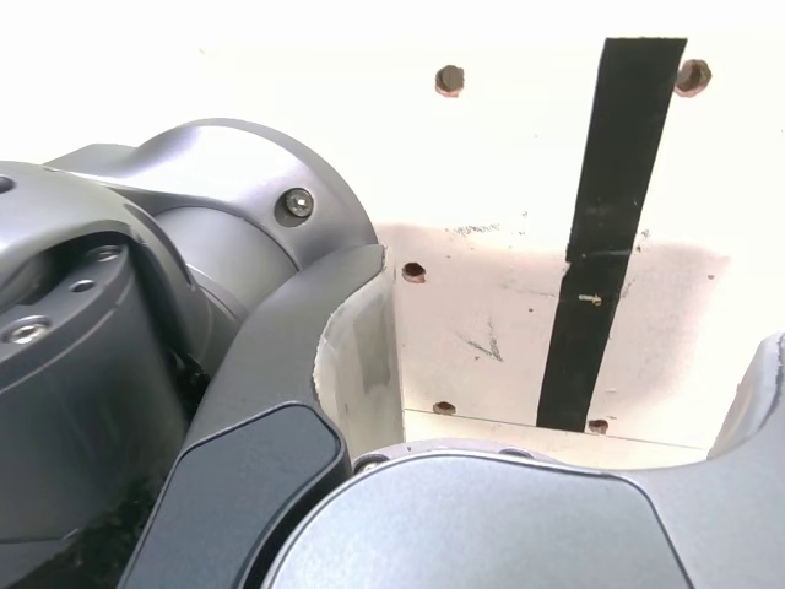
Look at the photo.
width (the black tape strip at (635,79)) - 0.020 meters
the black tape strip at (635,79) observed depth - 0.129 meters
